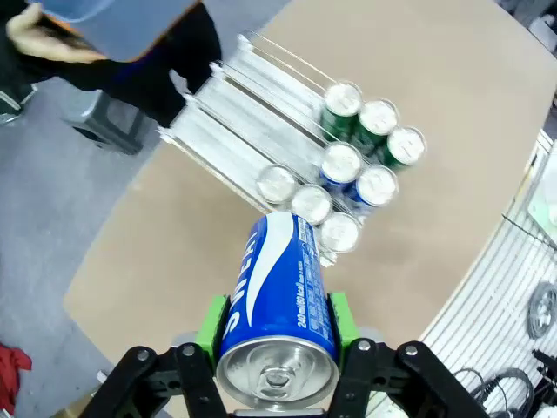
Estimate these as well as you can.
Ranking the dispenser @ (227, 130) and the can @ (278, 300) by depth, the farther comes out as the dispenser.
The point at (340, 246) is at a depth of 39.0 cm.
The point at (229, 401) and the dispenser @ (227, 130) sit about 50.0 cm from each other.
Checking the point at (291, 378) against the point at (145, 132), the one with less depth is the point at (291, 378).
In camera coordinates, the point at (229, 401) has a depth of 50.8 cm.
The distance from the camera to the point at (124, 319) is 53.7 cm.
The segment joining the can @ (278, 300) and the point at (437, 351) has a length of 67.3 cm.
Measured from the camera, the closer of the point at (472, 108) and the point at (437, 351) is the point at (472, 108).
